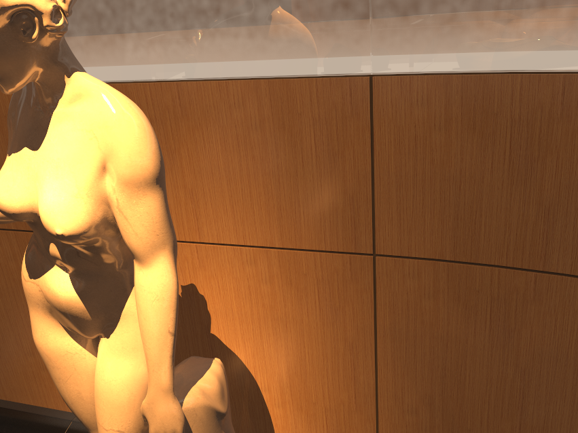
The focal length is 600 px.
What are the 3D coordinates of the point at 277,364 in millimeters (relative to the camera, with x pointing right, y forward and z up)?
(-39, 2023, -498)

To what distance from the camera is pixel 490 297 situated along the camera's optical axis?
1.69 meters

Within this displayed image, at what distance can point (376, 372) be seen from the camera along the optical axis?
1925 millimetres

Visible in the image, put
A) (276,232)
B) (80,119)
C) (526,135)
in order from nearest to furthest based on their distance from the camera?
(80,119), (526,135), (276,232)

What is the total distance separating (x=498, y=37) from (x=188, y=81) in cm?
82

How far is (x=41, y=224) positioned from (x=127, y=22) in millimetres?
740

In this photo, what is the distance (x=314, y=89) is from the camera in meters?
1.61

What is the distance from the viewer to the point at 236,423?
86.3 inches

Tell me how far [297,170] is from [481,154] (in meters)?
0.49

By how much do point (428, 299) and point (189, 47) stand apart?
987 mm

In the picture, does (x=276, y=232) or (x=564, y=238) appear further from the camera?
(x=276, y=232)

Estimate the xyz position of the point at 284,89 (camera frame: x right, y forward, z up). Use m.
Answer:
(-0.01, 1.63, 0.34)

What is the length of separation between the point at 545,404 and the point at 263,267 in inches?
35.8

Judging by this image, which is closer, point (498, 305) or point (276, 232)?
point (498, 305)

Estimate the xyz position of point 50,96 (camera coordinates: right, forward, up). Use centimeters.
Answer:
(-44, 110, 22)

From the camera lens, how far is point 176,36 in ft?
5.46

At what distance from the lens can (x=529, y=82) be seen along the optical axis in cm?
143

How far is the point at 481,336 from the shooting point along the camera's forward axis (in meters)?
1.74

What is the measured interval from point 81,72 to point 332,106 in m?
0.72

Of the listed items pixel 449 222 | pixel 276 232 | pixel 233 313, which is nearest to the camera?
pixel 449 222

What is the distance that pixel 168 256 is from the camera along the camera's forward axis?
119cm

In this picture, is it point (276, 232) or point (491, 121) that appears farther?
point (276, 232)

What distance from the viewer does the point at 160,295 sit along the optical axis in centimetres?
118
